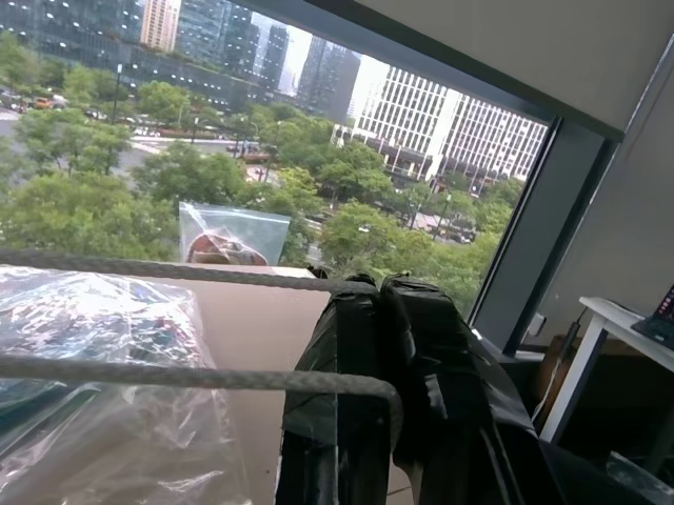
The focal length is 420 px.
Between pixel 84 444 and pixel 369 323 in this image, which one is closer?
pixel 369 323

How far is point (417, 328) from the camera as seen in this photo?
2.61 inches

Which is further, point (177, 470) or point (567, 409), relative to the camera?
point (567, 409)

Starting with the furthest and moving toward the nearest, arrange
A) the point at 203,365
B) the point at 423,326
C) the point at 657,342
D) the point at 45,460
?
the point at 657,342 > the point at 203,365 > the point at 45,460 > the point at 423,326

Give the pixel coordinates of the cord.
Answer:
(158, 372)

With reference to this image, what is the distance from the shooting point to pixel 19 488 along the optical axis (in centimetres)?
18.9

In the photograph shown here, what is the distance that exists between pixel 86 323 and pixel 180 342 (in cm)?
6.4

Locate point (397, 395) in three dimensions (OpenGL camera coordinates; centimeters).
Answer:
(1.0, -2.1, -6.1)

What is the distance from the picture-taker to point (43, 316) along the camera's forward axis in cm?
27.8

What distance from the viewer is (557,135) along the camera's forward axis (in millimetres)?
1005

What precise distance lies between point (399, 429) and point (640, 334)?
1042 millimetres

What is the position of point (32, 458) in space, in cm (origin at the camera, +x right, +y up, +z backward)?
(-14.4, -9.9, -19.9)

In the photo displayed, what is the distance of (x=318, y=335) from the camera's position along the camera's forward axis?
0.073m

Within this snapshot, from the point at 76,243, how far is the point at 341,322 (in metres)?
0.867

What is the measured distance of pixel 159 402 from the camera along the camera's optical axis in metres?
0.249

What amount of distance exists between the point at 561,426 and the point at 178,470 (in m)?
1.084

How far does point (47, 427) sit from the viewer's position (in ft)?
0.699

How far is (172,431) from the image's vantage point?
239 millimetres
